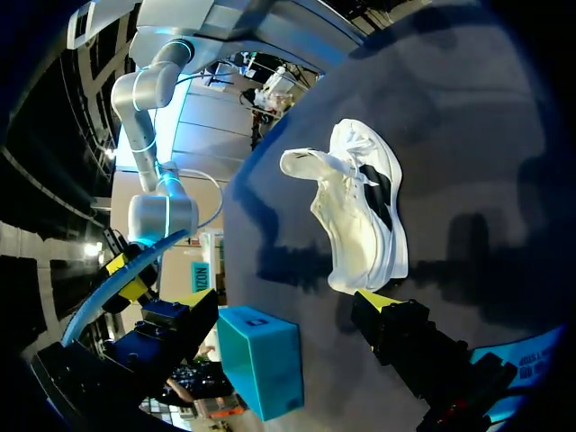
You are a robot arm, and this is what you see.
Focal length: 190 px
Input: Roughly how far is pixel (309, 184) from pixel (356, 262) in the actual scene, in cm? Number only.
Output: 26.3
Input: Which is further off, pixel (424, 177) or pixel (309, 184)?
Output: pixel (309, 184)
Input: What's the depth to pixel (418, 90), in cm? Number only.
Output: 20.6
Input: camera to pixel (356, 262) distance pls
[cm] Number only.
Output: 23.0
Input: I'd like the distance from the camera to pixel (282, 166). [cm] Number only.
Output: 22.8
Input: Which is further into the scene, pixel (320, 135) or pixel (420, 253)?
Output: pixel (320, 135)
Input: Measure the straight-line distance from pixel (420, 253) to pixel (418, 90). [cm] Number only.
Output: 27.2
